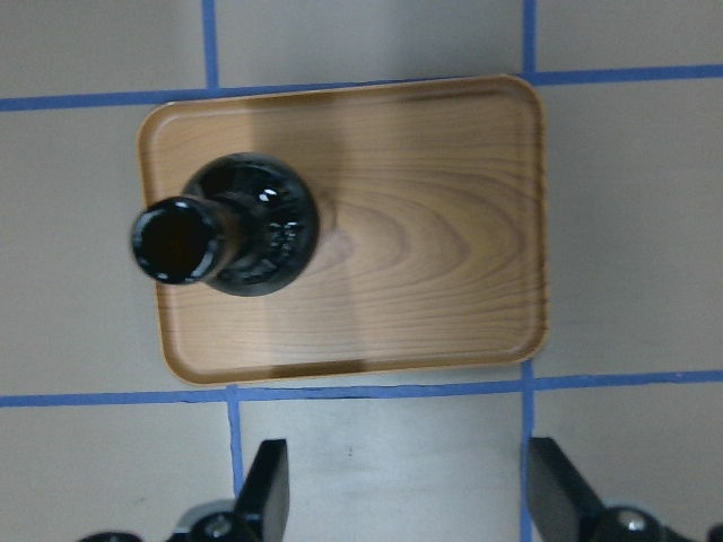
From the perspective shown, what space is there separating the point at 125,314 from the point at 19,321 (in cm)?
9.0

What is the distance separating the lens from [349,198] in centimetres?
41.2

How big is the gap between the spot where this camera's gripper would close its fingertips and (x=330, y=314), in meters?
0.267

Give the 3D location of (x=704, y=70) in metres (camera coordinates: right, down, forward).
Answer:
(0.258, -0.152, 0.397)

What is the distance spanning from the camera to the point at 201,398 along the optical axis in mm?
437

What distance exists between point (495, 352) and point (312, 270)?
0.532 ft

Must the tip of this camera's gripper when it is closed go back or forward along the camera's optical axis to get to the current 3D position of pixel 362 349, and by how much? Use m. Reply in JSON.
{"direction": "forward", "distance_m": 0.266}

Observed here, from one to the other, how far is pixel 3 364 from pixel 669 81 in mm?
583

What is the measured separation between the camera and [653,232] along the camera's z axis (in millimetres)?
413

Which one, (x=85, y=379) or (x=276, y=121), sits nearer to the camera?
(x=276, y=121)

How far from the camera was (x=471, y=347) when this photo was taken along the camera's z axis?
0.424 metres

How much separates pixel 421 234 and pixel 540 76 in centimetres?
15.0

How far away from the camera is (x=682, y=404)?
16.96 inches

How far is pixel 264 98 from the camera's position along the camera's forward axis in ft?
1.321

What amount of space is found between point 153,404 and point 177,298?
0.313 feet

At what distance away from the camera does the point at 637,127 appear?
0.403 m

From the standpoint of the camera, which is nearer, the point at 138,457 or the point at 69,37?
the point at 69,37

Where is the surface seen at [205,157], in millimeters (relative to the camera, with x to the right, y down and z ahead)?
(-127, -88, 410)

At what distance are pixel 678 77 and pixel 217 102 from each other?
354 millimetres

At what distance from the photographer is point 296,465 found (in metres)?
0.443

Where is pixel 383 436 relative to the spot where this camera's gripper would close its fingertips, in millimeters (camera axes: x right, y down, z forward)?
(2, 81, 278)

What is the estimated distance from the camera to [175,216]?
0.660ft

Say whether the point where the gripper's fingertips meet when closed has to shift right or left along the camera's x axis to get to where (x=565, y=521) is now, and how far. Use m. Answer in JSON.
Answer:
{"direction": "right", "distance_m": 0.035}

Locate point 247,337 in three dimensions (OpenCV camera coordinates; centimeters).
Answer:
(-9.7, 5.5, 42.7)
